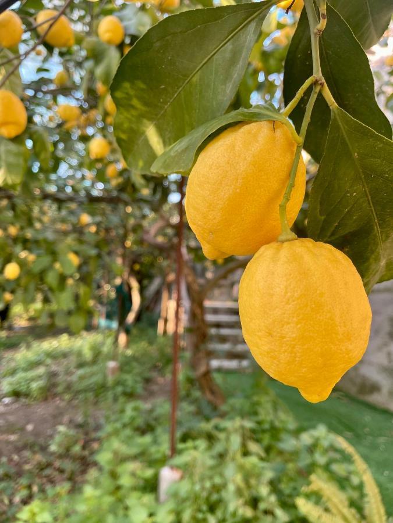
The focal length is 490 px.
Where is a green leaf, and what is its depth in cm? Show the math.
Position in the image: (199, 135)
Edge pixels: (151, 168), (272, 104)
Size in pixels = sqrt((272 - 151)^2 + (168 - 104)^2) = 137 px
True size: about 8.3 cm
Depth = focal length * true size / size in pixels = 490 * 8.3 / 137 = 29.7 cm
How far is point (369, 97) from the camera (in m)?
0.359
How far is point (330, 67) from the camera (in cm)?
37.1
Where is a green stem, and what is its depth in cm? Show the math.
Position in the image: (293, 171)
Edge pixels: (280, 240), (314, 83)
Size in pixels = sqrt((314 - 280)^2 + (240 - 83)^2) = 161 px
True size: about 9.0 cm
Depth = focal length * true size / size in pixels = 490 * 9.0 / 161 = 27.4 cm
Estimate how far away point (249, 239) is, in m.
0.300
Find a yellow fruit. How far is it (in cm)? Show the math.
Position in the image: (304, 314)
Edge pixels: (286, 242), (325, 399)
Size in pixels = sqrt((325 - 286)^2 + (399 - 242)^2) = 162 px
True size: about 8.9 cm
Depth = focal length * true size / size in pixels = 490 * 8.9 / 162 = 26.9 cm
